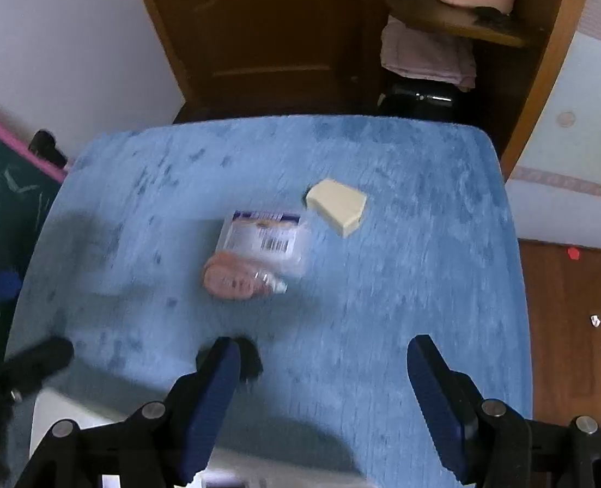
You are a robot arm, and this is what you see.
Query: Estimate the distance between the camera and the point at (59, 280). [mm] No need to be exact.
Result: 374 millimeters
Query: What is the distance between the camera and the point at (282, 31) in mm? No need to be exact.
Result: 1107 millimeters
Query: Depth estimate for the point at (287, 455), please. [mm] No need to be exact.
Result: 250 millimeters
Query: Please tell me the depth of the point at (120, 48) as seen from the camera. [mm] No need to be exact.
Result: 951 millimeters
